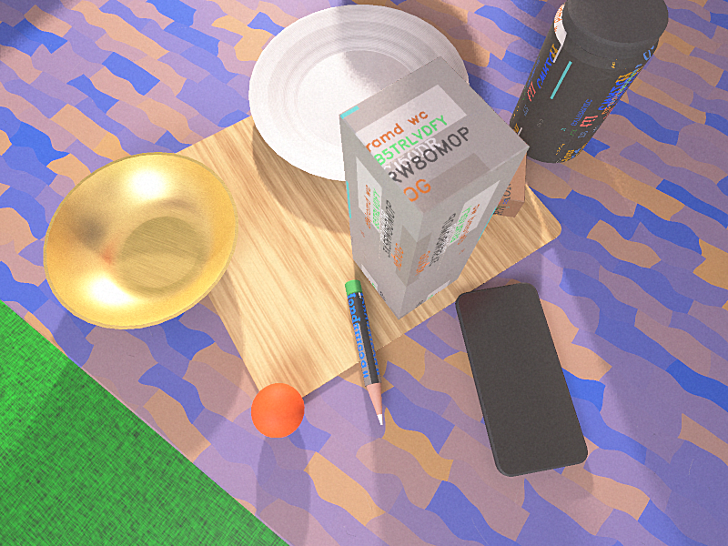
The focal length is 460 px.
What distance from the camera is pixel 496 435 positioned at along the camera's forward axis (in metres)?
0.375

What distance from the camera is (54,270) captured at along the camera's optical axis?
1.304ft

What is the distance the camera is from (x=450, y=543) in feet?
1.176

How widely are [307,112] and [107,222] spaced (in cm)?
23.0

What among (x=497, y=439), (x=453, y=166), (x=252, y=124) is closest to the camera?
(x=453, y=166)

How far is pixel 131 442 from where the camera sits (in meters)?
1.071

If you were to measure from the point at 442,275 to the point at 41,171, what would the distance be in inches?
16.97

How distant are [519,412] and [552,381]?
4.0 cm

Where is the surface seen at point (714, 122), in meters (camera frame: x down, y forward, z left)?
(-0.161, 0.490, -0.376)

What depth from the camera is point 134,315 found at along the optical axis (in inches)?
15.74

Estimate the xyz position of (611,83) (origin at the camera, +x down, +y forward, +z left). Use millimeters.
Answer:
(-151, 363, -196)

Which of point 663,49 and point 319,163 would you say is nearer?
point 319,163

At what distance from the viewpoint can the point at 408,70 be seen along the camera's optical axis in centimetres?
51.1

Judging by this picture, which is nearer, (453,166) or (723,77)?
(453,166)

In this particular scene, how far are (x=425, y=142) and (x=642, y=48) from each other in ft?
0.739

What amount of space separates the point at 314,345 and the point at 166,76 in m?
0.357

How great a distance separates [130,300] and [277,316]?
0.440 feet

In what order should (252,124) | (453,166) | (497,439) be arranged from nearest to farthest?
(453,166) → (497,439) → (252,124)

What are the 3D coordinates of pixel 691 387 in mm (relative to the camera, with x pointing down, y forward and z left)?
(99, 396, -284)

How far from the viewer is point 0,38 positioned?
544mm

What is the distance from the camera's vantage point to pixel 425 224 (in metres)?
0.235

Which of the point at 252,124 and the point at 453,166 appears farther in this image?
the point at 252,124

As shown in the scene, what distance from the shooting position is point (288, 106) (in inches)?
19.33
